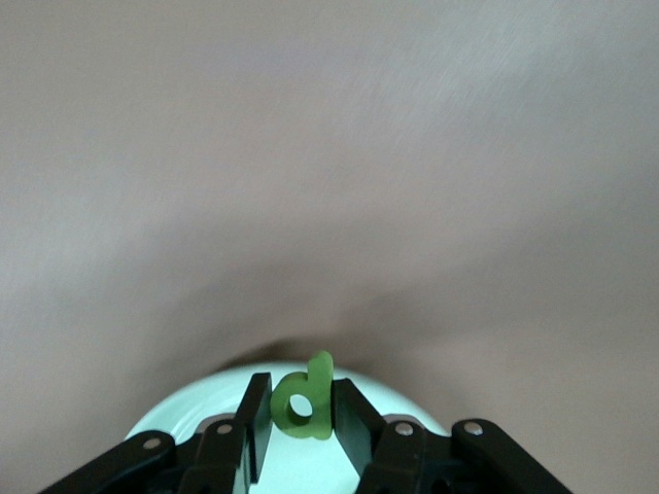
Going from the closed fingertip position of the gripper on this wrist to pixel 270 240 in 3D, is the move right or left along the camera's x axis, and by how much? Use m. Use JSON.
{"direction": "left", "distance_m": 0.021}

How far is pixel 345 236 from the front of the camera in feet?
0.669

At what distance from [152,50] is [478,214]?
7.02 inches

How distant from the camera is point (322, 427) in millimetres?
141

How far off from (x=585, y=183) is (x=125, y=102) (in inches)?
9.10

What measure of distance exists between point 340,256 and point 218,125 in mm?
89

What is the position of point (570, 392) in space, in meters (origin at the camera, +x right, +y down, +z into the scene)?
(0.131, 0.079, 0.216)

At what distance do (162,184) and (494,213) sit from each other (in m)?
0.169

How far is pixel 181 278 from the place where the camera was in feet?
0.693

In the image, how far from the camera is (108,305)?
21.6 centimetres

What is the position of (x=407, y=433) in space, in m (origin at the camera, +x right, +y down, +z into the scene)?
(0.021, 0.052, 0.111)

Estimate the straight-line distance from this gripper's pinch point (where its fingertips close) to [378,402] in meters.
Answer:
0.052

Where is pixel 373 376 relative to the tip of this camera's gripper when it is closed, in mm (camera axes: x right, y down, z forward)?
(34, 10, 54)

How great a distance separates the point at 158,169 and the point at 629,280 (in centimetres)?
24.8

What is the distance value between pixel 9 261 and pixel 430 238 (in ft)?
0.738

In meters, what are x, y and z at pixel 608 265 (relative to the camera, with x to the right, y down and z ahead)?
(0.142, 0.008, 0.202)

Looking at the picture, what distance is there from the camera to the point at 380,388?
0.674 feet

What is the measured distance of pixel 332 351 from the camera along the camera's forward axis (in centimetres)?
21.6

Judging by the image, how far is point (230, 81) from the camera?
0.192 metres

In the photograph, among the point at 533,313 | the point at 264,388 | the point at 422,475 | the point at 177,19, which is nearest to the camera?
the point at 422,475

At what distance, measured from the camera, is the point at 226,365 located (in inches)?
8.65

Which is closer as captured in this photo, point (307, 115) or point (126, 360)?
point (307, 115)

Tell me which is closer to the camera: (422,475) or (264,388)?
(422,475)

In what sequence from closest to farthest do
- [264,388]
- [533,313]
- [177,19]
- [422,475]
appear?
[422,475] < [264,388] < [177,19] < [533,313]

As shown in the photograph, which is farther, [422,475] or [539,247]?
[539,247]

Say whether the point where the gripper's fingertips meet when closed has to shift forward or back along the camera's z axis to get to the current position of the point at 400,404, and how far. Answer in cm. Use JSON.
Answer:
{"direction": "forward", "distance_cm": 3.8}

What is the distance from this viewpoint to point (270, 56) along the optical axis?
0.621 feet
